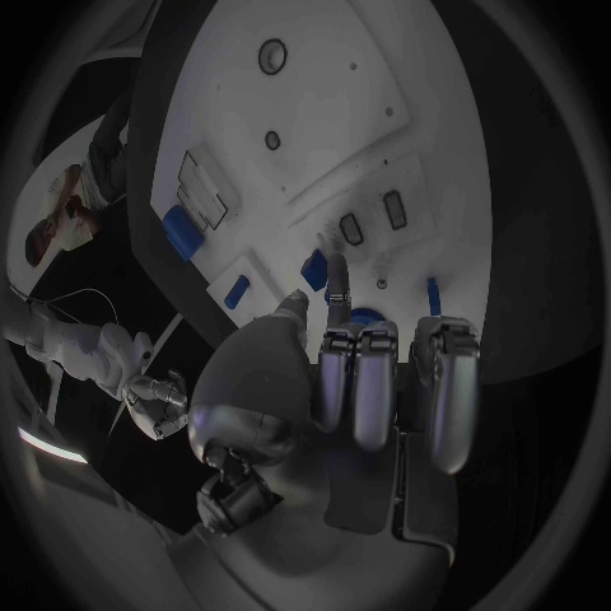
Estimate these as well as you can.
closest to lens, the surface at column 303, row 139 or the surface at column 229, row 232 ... surface at column 303, row 139
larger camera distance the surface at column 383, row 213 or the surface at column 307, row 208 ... surface at column 307, row 208
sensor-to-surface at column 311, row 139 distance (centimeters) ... 10.1
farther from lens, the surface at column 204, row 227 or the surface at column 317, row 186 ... surface at column 204, row 227
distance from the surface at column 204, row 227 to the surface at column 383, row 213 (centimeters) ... 20.0
